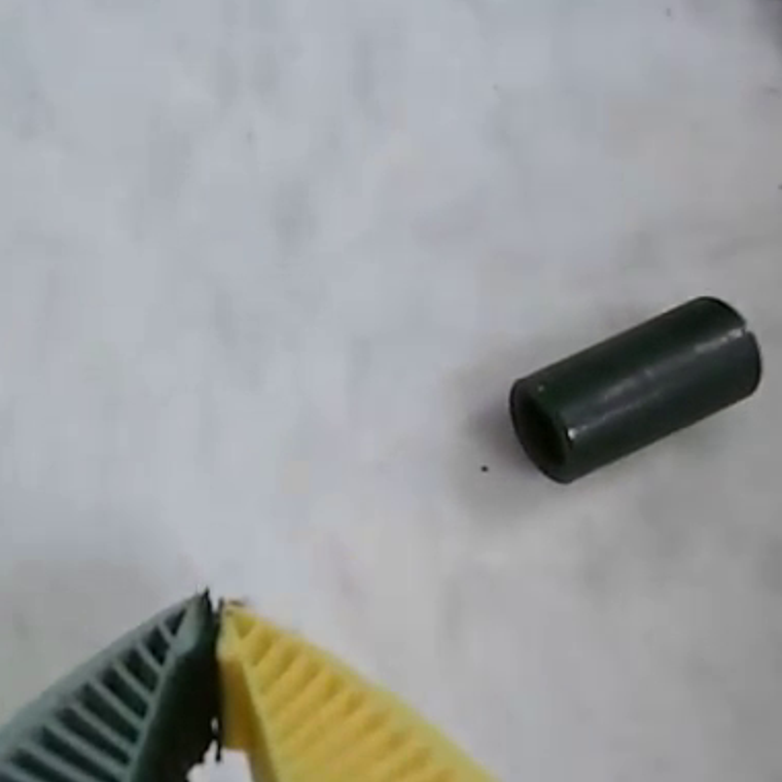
Based on the photo, the length of the sleeve is estimated at 3.9 centimetres.
The camera is separated from the sleeve by 14.5 centimetres.
The physical width of the sleeve comes out to 1.8 centimetres.
